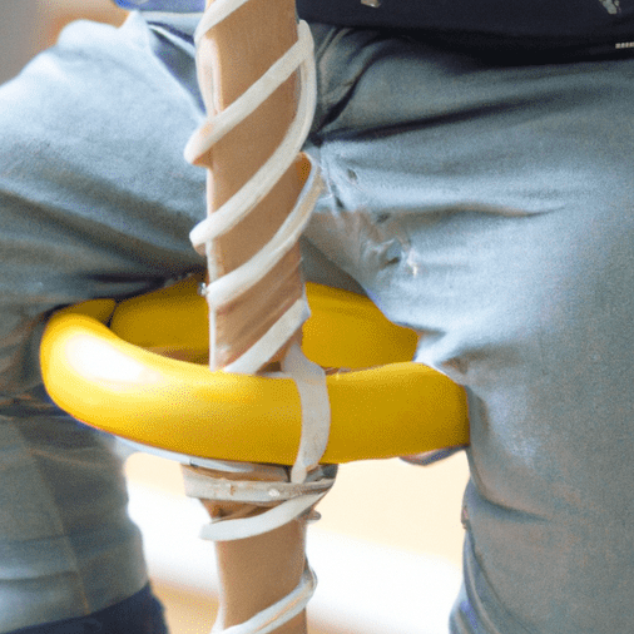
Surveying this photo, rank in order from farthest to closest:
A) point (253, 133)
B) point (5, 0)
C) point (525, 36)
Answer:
1. point (5, 0)
2. point (525, 36)
3. point (253, 133)

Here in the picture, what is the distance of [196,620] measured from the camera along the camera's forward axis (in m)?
1.24

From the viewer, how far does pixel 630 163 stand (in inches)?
18.1

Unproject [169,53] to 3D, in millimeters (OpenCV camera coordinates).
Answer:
(-60, -108, 571)

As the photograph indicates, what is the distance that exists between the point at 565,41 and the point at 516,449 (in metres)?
0.16

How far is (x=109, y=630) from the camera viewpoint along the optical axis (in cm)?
61

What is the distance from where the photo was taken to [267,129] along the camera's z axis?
1.20 ft

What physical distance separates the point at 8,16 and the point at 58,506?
2.08 feet

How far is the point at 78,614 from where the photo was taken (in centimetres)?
60

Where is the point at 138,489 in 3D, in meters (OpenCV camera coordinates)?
(-0.17, 0.17, 1.37)

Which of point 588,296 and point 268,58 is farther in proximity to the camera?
point 588,296

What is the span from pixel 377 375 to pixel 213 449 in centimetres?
6

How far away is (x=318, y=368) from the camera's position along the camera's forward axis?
1.29 ft

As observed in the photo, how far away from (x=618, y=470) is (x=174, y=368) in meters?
0.14

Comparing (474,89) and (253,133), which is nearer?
(253,133)

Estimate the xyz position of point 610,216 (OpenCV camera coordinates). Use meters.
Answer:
(0.09, -0.03, 0.44)

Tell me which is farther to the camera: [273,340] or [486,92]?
[486,92]

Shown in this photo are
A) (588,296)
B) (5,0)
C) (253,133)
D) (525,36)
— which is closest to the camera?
(253,133)

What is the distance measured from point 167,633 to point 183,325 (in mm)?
210

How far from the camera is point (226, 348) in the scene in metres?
0.38

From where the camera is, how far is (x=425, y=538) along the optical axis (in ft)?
4.62

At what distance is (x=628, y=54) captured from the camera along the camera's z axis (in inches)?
20.5

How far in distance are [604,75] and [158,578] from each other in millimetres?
869
